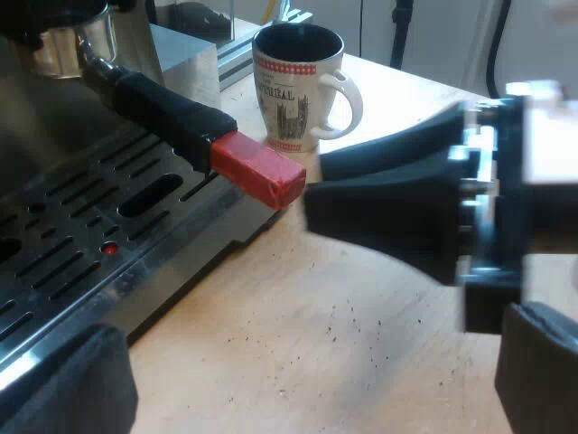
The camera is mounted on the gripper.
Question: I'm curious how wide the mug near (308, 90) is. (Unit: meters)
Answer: 0.084 m

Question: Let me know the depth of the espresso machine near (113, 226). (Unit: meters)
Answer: 0.369 m

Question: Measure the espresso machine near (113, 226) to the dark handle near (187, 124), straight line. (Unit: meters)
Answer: 0.118 m

